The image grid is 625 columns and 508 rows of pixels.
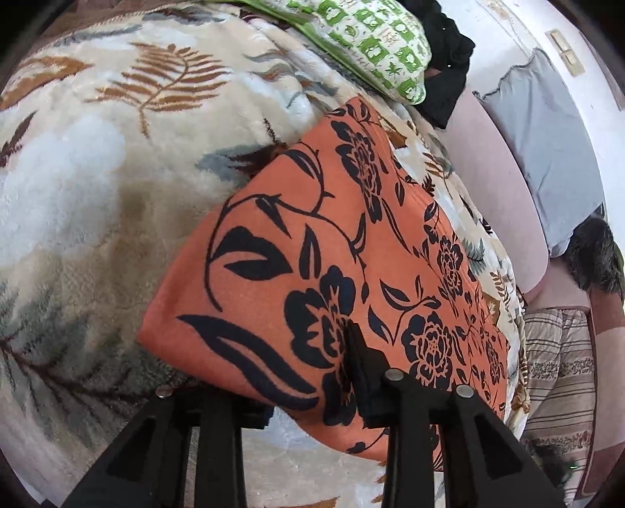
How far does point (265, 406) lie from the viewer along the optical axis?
0.070 metres

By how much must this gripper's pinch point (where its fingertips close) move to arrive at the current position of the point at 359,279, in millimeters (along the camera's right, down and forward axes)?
(28, -28, 5)

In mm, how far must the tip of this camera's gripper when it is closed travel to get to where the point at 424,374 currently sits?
100

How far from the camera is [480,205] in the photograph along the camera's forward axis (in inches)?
19.00

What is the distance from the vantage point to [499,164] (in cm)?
41.9

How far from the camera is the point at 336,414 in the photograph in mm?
82

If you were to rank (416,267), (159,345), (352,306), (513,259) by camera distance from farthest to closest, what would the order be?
(513,259) > (416,267) > (352,306) > (159,345)

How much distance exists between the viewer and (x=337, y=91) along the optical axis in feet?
0.836

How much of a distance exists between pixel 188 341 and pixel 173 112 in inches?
6.07

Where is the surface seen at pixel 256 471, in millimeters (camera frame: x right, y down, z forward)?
(-29, 106, 89)

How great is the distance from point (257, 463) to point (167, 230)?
0.126 metres

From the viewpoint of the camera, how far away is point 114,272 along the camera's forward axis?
7.8cm

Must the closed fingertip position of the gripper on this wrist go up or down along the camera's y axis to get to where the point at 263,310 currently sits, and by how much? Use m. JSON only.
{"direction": "up", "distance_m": 0.021}

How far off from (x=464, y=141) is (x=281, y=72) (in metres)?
0.446

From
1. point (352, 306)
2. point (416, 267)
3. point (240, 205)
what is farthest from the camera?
point (416, 267)

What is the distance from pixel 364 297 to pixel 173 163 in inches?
5.26

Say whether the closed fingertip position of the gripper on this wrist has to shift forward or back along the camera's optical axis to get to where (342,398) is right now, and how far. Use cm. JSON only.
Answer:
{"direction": "back", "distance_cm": 4.6}

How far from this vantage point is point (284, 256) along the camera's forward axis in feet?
0.308

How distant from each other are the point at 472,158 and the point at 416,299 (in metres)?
0.477

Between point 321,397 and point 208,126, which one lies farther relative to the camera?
point 208,126

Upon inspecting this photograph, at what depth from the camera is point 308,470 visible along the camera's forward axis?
10.4 centimetres

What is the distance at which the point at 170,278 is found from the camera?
7.0 cm

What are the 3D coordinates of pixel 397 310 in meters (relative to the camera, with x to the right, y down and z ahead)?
(0.059, 0.030, 0.157)

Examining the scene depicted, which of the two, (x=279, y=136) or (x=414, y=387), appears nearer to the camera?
(x=414, y=387)

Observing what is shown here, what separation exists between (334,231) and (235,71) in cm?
20.2

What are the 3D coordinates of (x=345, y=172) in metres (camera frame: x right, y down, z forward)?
(0.022, -0.062, 0.145)

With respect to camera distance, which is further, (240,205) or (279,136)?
(279,136)
